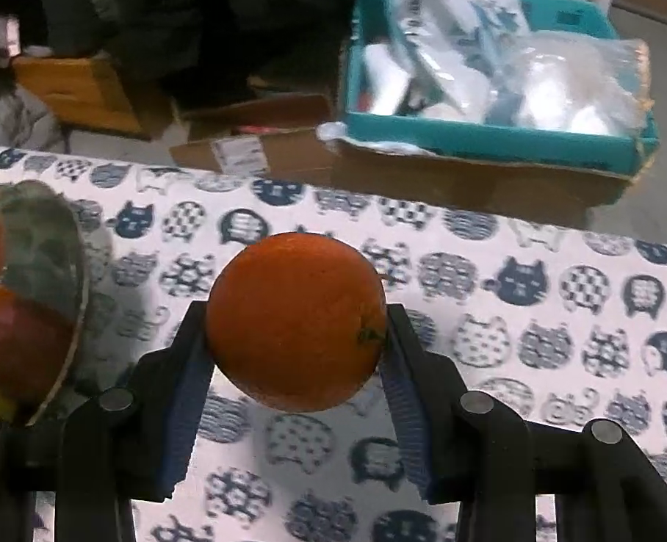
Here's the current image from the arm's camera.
depth of point x=9, y=368 Answer: 22.3 cm
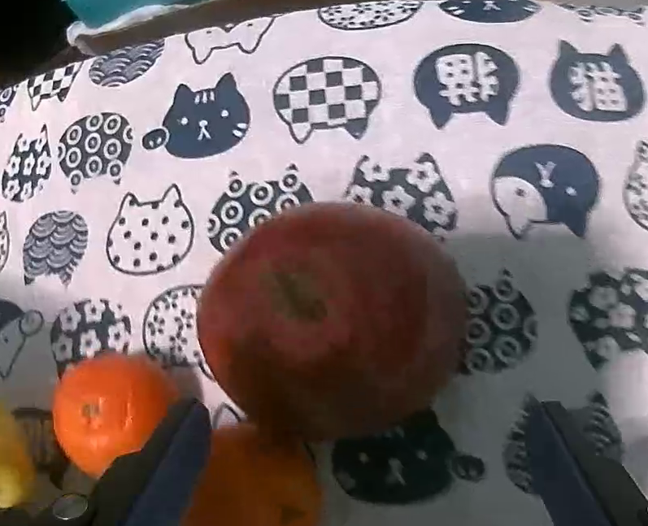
depth of point x=235, y=476 Answer: 12.6 cm
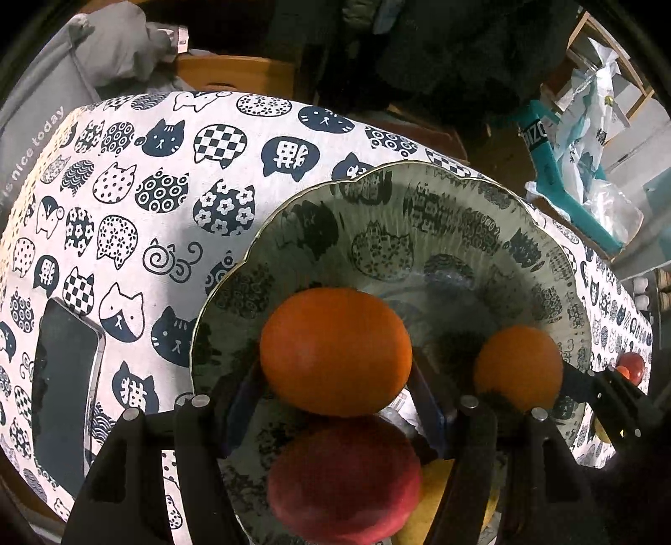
depth of point x=219, y=416 Answer: 6.9 cm
